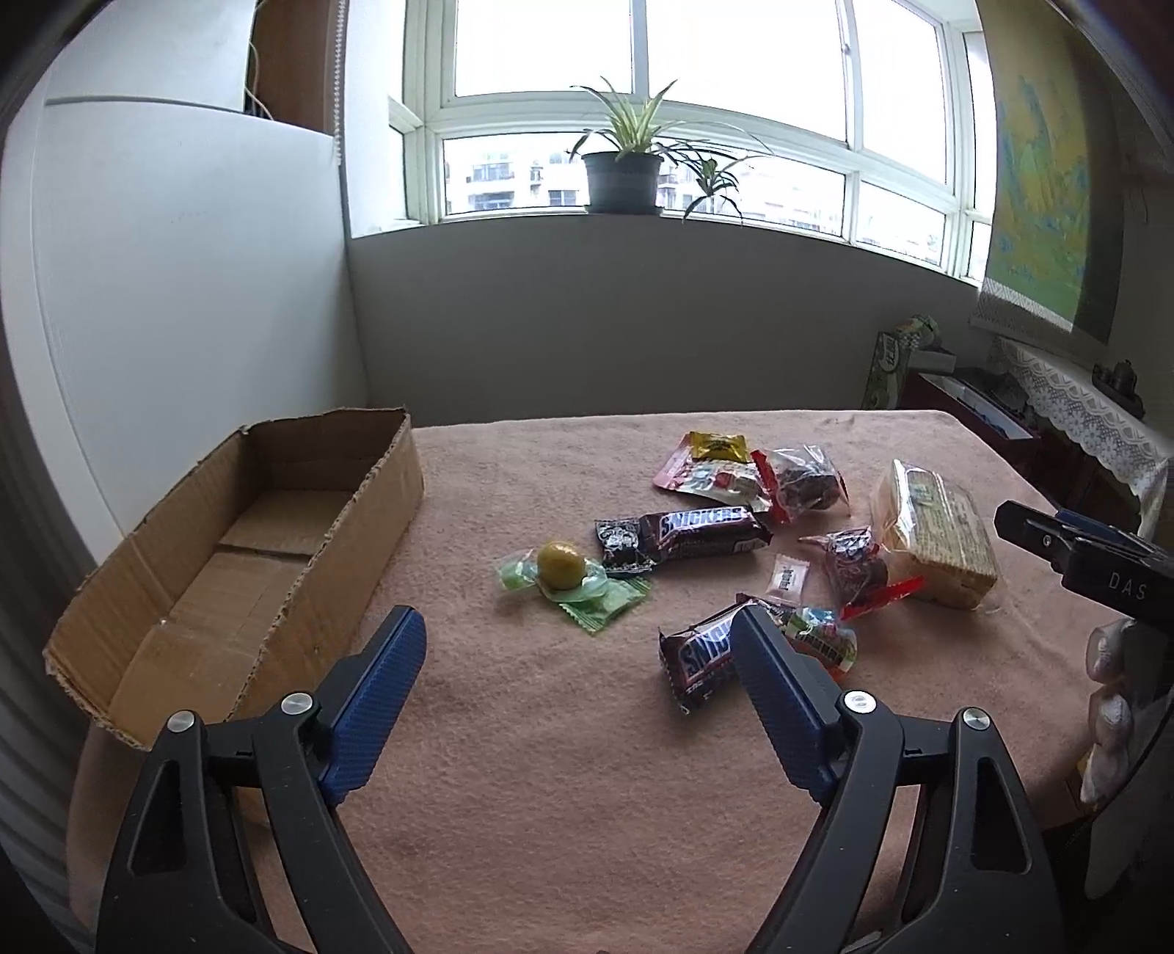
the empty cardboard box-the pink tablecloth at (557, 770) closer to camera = pink tablecloth
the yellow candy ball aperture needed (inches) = 1.1
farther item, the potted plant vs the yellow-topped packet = potted plant
